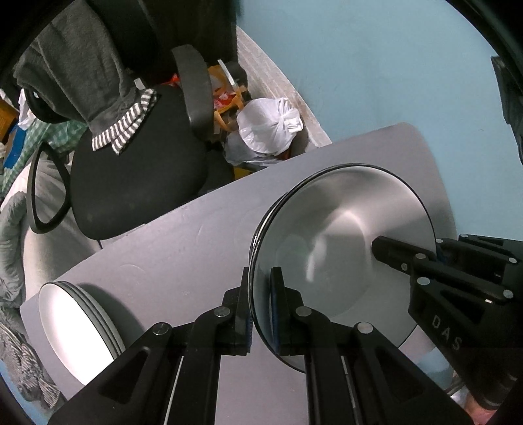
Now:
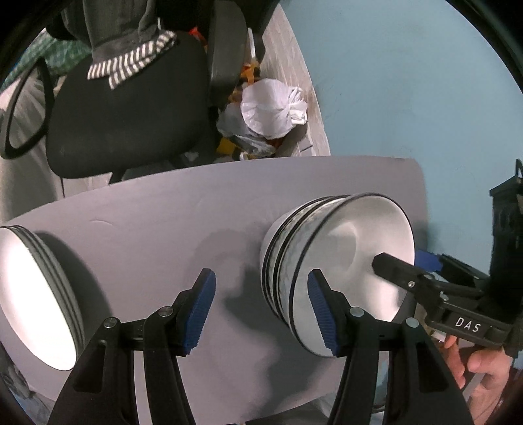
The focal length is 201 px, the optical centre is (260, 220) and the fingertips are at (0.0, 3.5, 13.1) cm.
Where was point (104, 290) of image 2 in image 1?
[140, 321]
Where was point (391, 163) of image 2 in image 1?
[379, 135]
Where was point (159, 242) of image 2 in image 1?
[175, 270]
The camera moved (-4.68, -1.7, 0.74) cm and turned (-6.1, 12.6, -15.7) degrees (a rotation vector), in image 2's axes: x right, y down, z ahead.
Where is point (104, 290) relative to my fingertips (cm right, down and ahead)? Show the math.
In image 1: (140, 321)
Lens distortion: noticeable, but triangulation still works here
Without the rotation = (140, 321) rotated by (6.1, -12.6, 15.7) degrees = (52, 265)
Shift in x = 52 - 104 = -52 px
Pixels from centre = 52 - 260 = -208 px
Depth = (focal length * move right - pixels from centre * move ahead) / shift = (201 * (-4.68) - (-208) * 0.74) / (-52) = (-940.68 - (-153.92)) / (-52) = -786.76 / (-52) = 15.1 cm
Right of the camera: about -16.1 cm
Down from the camera: about 7.3 cm
Offset = (right, down, depth) - fingertips = (-16.1, 7.3, 15.1) - (0.0, 3.5, 13.1) = (-16.1, 3.8, 2.0) cm
If I closed now, would that point be between the fingertips? no
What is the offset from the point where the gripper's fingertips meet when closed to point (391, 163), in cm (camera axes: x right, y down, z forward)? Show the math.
In image 1: (379, 135)
Lens distortion: noticeable, but triangulation still works here
Without the rotation = (379, 135) rotated by (6.1, -12.6, 15.7) degrees = (349, 148)
Shift in x = 349 - 391 = -42 px
Pixels from centre = 349 - 260 = 89 px
Depth = (focal length * move right - pixels from centre * move ahead) / shift = (201 * (-4.68) - 89 * 0.74) / (-42) = (-940.68 - 65.86) / (-42) = -1006.54 / (-42) = 24.0 cm
Right of the camera: about 19.1 cm
Down from the camera: about -8.3 cm
Offset = (right, down, depth) - fingertips = (19.1, -8.3, 24.0) - (0.0, 3.5, 13.1) = (19.1, -11.8, 10.9) cm
If I closed now, would that point be between the fingertips? no
